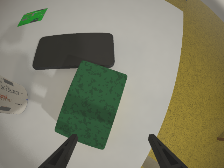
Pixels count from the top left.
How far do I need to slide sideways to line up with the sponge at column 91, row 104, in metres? Something like 0.025 m left.
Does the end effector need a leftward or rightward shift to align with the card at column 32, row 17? Left, I think.
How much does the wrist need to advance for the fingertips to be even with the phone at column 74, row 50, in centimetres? Around 8.7 cm to go.
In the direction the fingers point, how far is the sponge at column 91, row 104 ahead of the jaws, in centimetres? About 2.6 cm along the axis.
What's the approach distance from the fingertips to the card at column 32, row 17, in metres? 0.132 m forward.
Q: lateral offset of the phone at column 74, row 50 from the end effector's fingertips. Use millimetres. Looks like 66 mm left.
